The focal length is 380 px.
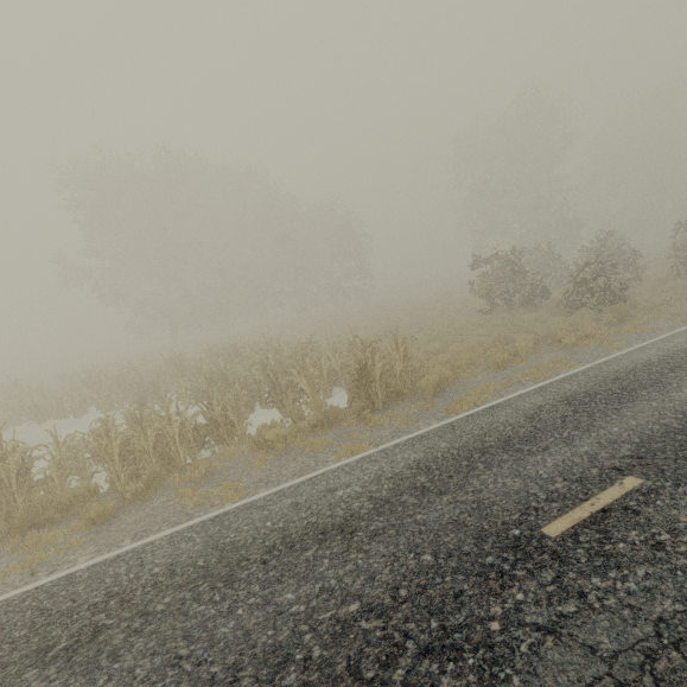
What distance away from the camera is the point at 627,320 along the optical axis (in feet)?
48.9

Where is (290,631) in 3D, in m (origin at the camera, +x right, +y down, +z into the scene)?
(-0.54, 2.89, 3.70)

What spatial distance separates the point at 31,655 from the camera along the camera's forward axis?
13.0 feet

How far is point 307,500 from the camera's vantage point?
613cm

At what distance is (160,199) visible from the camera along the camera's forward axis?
32547 mm

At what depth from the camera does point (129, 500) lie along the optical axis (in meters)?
7.56

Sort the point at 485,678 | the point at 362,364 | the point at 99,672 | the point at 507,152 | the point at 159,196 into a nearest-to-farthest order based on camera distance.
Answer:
the point at 485,678 < the point at 99,672 < the point at 362,364 < the point at 159,196 < the point at 507,152

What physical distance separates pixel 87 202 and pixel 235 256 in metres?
14.1

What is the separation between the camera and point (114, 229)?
29.8 meters

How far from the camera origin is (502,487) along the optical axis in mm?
5472

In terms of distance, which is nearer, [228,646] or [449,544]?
[228,646]

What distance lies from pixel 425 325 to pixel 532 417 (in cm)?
1429

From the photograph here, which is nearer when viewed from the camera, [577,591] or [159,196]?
[577,591]

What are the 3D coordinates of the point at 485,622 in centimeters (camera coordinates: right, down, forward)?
(131, 258, 347)

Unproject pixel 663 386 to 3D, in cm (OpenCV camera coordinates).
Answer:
(651, 88, 790)

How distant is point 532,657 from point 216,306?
34.5 metres

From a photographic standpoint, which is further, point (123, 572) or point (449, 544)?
point (123, 572)

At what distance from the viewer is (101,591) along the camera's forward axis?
15.8 feet

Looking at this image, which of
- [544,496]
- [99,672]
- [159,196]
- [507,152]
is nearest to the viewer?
[99,672]

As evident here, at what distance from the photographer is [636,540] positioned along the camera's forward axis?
13.5 feet
